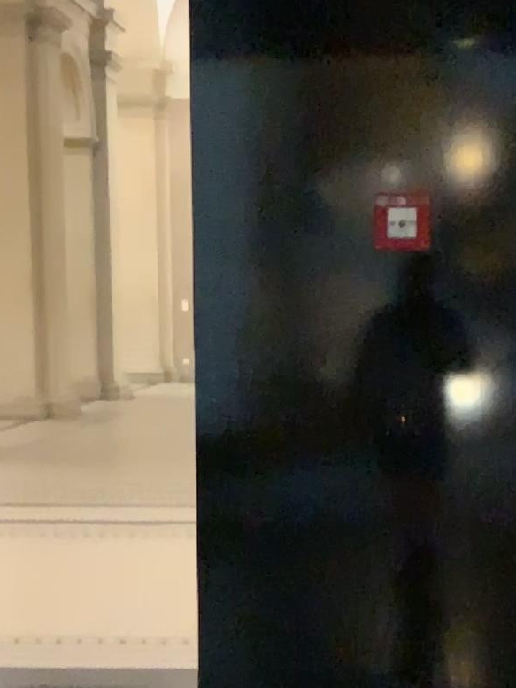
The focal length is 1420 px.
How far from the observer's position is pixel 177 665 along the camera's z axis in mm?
4643

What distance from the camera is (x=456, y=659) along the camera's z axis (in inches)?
134

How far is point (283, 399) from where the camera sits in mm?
3425

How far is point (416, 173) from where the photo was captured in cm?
338

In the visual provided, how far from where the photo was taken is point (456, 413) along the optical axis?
3.38m

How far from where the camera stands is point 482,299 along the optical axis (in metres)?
3.37

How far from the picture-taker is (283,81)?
11.2ft

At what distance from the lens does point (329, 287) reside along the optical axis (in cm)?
341
